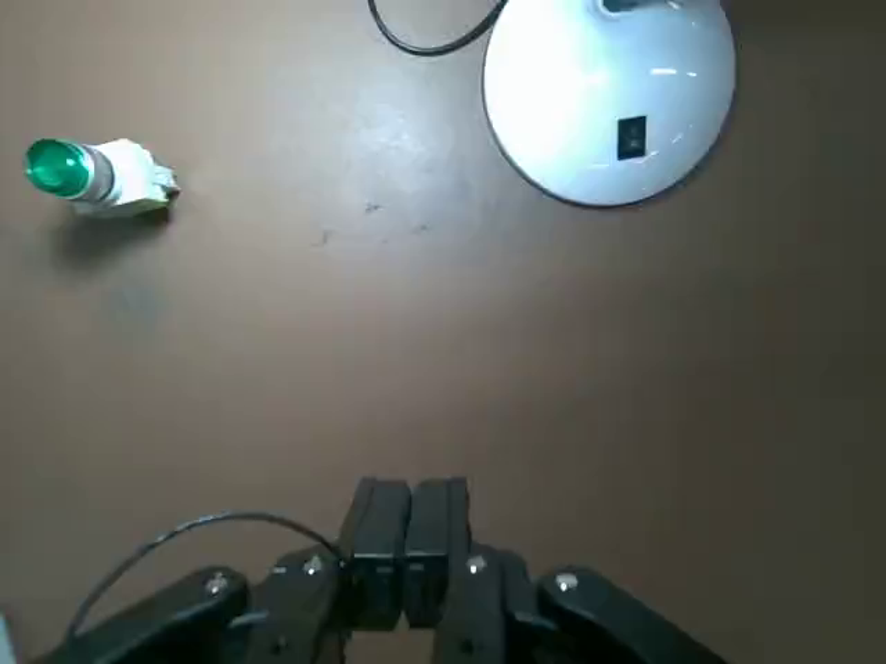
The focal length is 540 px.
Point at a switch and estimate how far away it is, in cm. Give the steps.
Pixel: (630, 137)
Opposite edges: (631, 118), (631, 158)
Apparent span = 158 - 118 = 40 px
True span ≈ 2.2 cm
Depth = focal length · true span / apparent span = 540 · 2.2 / 40 = 29.7 cm
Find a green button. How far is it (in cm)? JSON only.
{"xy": [60, 168], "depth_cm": 23.6}
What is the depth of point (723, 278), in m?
0.32
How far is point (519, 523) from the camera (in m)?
0.35
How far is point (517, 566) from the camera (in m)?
0.10
